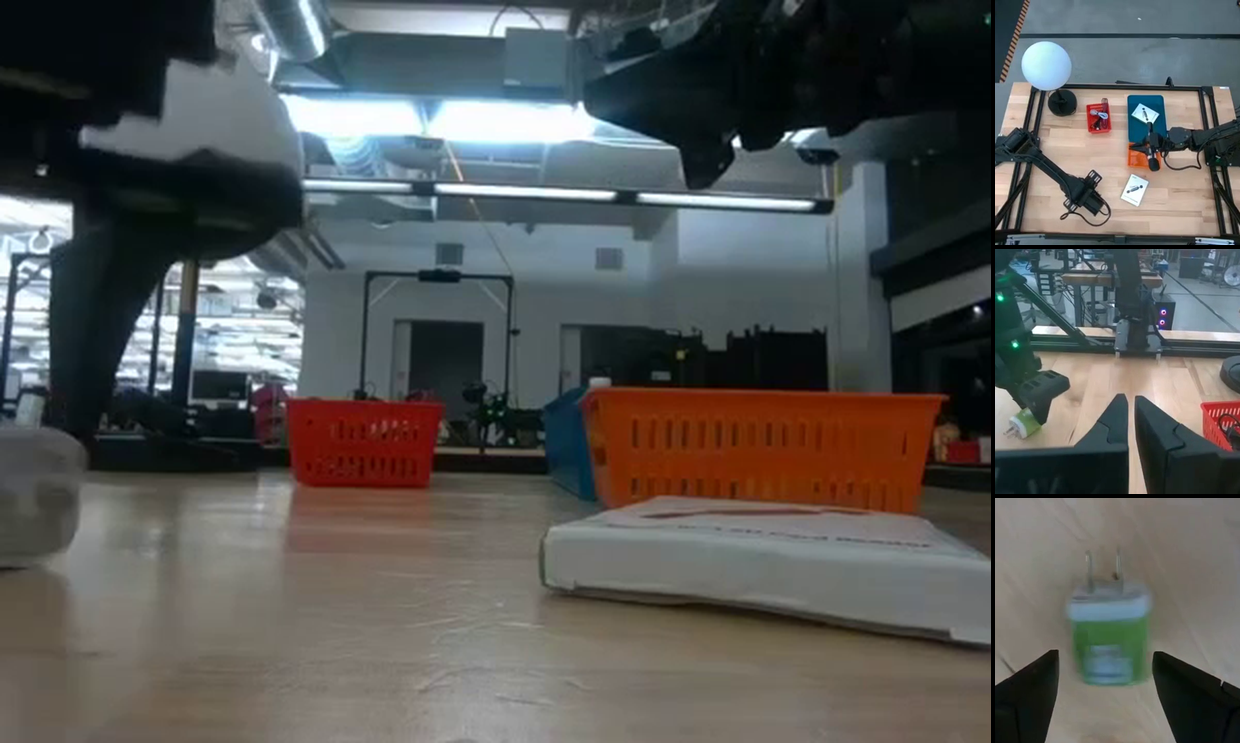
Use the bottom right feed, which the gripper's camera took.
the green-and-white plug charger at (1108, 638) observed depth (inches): 4.0
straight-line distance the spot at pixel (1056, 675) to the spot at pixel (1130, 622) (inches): 1.5
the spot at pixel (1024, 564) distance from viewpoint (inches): 4.4
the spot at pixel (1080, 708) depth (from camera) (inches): 5.6
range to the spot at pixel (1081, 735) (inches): 6.0
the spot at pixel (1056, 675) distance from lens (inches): 3.8
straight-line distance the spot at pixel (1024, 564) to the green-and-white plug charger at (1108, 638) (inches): 2.3
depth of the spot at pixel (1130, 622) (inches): 3.9
